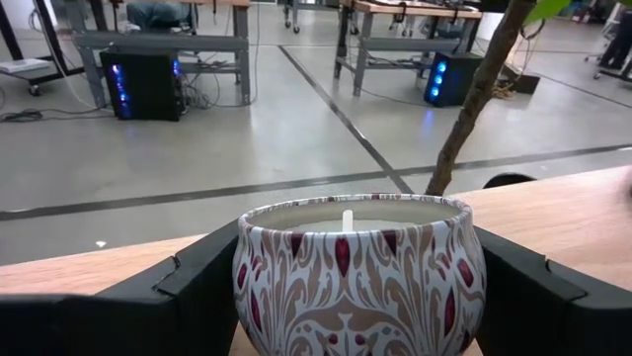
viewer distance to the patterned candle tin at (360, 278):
0.06 m
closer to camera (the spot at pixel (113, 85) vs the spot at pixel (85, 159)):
the spot at pixel (85, 159)
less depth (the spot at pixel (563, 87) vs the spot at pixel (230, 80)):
the spot at pixel (230, 80)
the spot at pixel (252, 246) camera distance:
0.07 m
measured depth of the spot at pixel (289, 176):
2.03 m
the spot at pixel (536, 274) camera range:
0.07 m
